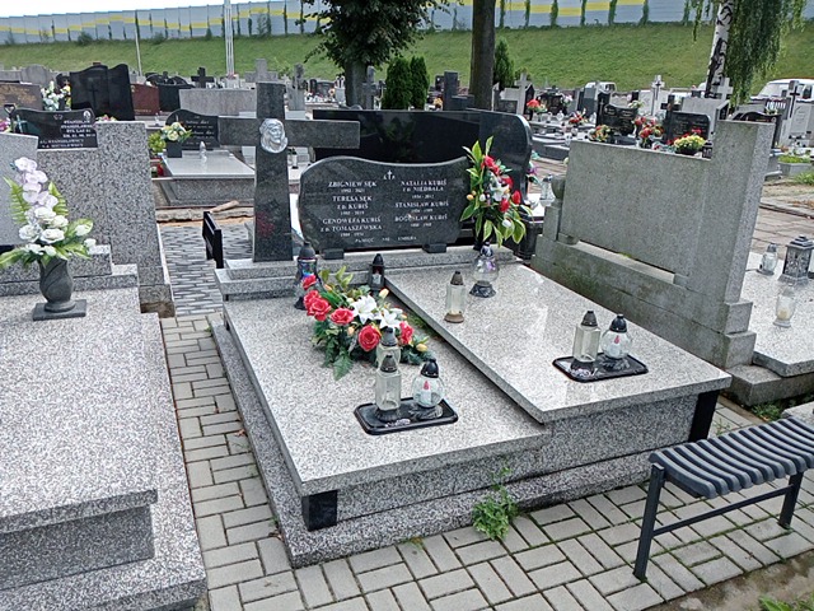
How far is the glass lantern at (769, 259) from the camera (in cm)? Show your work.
Endpoints: (773, 243), (765, 274)
Actual span: about 27.4 cm
Apparent span = sqrt((773 - 765)^2 + (274 - 243)^2) = 32 px
Focal length: about 660 px
Distance from the camera = focal length * actual span / apparent span = 660 * 27.4 / 32 = 565.1 cm
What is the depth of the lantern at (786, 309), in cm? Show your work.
Endpoints: (789, 285), (782, 327)
Actual span: about 28.6 cm
Apparent span = sqrt((789 - 782)^2 + (327 - 285)^2) = 43 px
Distance from the camera = focal length * actual span / apparent span = 660 * 28.6 / 43 = 439.0 cm
